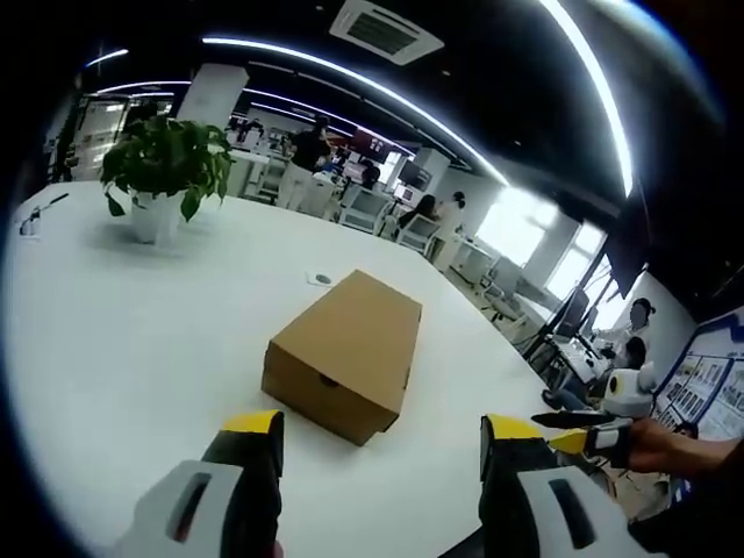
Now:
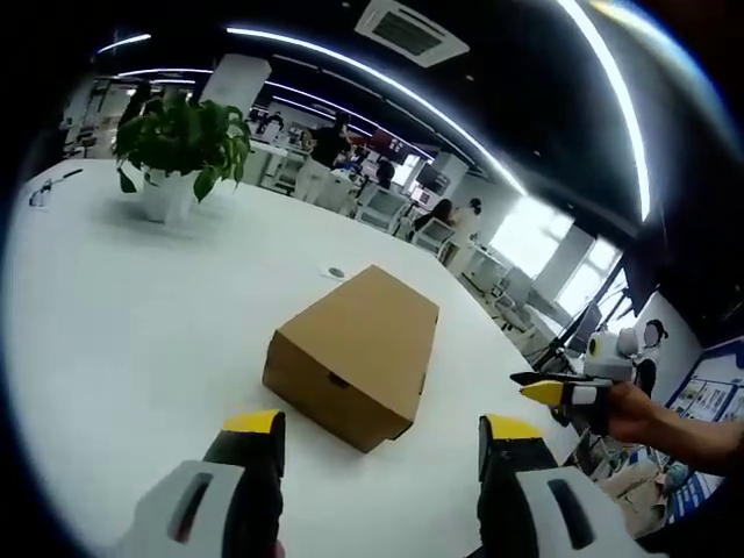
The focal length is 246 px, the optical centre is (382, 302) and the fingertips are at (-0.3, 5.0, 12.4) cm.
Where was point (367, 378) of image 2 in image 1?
[355, 377]
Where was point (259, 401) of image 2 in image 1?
[259, 403]
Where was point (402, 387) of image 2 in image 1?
[388, 383]
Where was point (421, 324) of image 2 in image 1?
[404, 324]
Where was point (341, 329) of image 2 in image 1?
[329, 334]
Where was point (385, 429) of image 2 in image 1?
[375, 423]
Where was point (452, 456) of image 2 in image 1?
[443, 444]
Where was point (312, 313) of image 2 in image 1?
[302, 321]
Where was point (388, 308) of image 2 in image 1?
[372, 311]
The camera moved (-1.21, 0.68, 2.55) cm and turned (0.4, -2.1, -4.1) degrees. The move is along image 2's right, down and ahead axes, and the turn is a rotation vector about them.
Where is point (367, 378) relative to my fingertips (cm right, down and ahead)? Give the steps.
In image 1: (355, 377)
Lens distortion: small
With the camera's turn undone = (355, 377) rotated by (-0.4, 2.1, 4.1) degrees = (359, 377)
Shift in x = 359 - 367 = -8 px, too small to triangulate
Estimated depth ≈ 22.6 cm
Right of the camera ≈ -1.5 cm
Down from the camera ≈ 7.2 cm
Offset = (right, down, depth) - fingertips = (-1.5, 7.2, 22.6) - (-0.3, 5.0, 12.4) = (-1.2, 2.2, 10.2) cm
Between the fingers? no
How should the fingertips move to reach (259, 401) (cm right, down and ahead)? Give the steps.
In image 1: (259, 403)
Lens distortion: too large to triangulate
Estimated depth ≈ 23.5 cm
Right of the camera ≈ -13.8 cm
Down from the camera ≈ 11.2 cm
Offset = (right, down, depth) - fingertips = (-13.8, 11.2, 23.5) - (-0.3, 5.0, 12.4) = (-13.5, 6.2, 11.1) cm
Between the fingers? no
